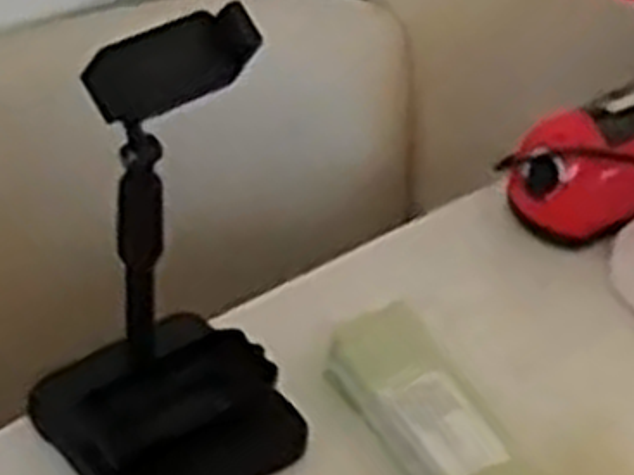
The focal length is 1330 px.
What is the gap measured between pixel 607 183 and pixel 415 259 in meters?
0.133

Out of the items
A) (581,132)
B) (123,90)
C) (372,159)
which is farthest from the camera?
(372,159)

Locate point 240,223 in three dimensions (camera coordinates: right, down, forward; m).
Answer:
(-0.056, -0.010, 0.987)

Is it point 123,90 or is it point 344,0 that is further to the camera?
point 344,0

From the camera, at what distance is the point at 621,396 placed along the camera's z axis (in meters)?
0.804

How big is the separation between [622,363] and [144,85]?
382mm

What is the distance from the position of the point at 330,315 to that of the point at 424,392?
0.414ft

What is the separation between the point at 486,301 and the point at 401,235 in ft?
0.253

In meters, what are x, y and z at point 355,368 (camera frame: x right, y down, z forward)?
(0.022, 0.076, 0.773)

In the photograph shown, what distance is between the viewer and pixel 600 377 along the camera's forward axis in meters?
0.816

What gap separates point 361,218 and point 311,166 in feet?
0.224

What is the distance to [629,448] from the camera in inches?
29.86

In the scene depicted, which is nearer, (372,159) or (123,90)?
(123,90)

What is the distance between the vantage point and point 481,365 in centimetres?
80.2

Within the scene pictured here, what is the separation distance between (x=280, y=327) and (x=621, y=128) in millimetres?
260

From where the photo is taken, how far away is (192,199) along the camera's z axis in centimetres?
95.9

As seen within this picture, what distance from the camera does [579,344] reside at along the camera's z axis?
84.4cm

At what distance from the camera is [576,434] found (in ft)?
2.502

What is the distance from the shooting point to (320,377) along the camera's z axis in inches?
32.19

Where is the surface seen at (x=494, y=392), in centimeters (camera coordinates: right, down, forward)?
(10.3, 9.1, 77.9)

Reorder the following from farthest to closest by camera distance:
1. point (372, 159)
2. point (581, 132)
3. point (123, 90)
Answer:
1. point (372, 159)
2. point (581, 132)
3. point (123, 90)

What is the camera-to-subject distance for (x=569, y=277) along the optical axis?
887 mm
